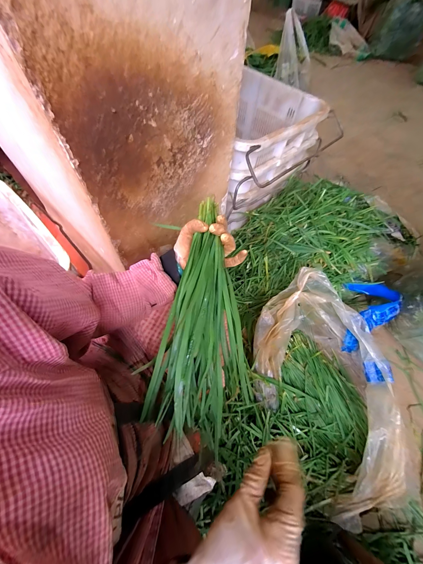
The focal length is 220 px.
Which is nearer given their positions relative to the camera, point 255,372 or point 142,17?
point 142,17

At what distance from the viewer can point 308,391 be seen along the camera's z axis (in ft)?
2.133

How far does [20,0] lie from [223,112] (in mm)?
335

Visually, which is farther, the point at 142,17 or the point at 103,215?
the point at 103,215

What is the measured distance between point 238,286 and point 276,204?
340 mm

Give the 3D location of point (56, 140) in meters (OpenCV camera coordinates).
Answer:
(-0.200, -0.184, 0.302)

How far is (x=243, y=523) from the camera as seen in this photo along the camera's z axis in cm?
18.4

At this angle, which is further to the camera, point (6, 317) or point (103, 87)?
point (103, 87)

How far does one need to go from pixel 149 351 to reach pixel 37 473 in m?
0.261

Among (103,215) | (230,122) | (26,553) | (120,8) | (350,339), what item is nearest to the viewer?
(26,553)

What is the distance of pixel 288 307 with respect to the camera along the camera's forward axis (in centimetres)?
73.3

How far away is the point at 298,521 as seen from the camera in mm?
179

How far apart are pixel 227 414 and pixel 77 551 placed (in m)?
0.472

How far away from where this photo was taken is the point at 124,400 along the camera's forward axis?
359 millimetres

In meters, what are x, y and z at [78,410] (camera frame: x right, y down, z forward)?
(-0.135, 0.130, 0.226)

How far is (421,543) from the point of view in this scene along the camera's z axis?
1.693 ft

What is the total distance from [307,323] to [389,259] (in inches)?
14.90

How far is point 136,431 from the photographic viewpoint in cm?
33.7

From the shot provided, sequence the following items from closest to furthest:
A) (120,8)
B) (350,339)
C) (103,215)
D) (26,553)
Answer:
(26,553) < (120,8) < (103,215) < (350,339)

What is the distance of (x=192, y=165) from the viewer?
0.487m

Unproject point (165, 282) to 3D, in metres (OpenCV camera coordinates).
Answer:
(-0.074, 0.000, 0.365)

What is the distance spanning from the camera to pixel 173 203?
0.511 metres

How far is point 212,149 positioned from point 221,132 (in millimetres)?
38
